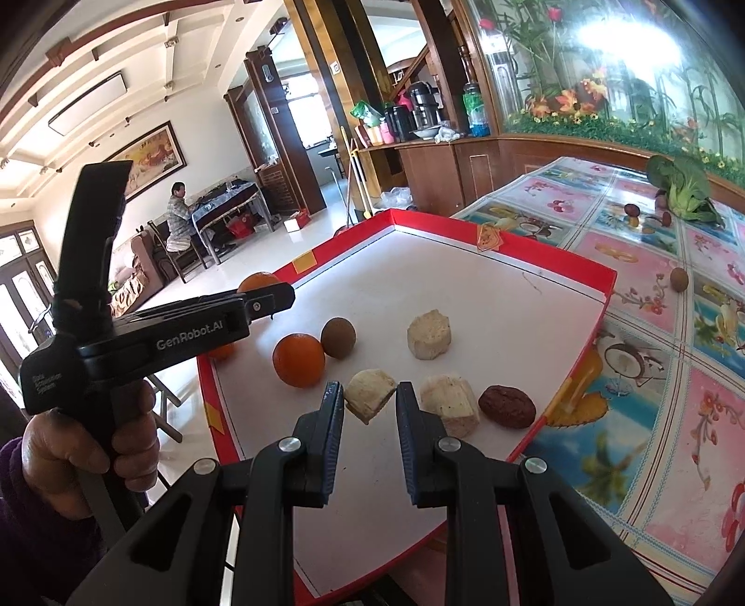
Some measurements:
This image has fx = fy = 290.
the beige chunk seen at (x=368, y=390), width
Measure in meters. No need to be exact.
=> 0.02 meters
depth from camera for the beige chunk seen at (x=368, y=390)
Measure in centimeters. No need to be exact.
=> 11 centimeters
